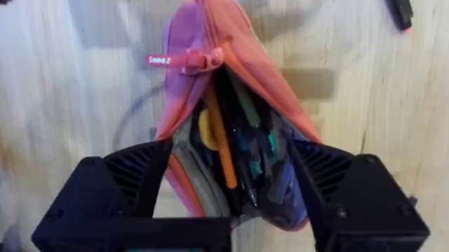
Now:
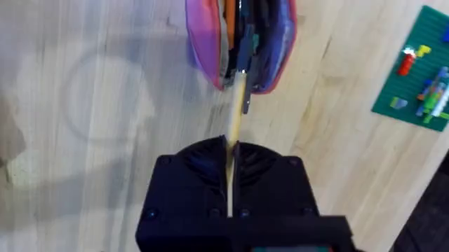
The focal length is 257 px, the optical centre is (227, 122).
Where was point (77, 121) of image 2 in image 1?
out of view
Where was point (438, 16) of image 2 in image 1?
out of view
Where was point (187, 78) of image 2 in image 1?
hidden
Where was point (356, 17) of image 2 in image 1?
[391, 101]
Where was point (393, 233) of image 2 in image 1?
out of view
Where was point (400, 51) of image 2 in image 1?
out of view
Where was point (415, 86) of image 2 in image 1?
out of view
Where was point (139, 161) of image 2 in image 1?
out of view
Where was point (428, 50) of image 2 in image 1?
out of view
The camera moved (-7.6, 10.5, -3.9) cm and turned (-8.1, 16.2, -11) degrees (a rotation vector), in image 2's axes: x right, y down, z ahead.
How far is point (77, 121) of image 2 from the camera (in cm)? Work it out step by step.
Same point in image 1: out of view, so can't triangulate
Depth ≈ 31.9 cm
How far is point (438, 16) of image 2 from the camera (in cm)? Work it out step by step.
Same point in image 1: out of view, so can't triangulate
Depth ≈ 36.6 cm
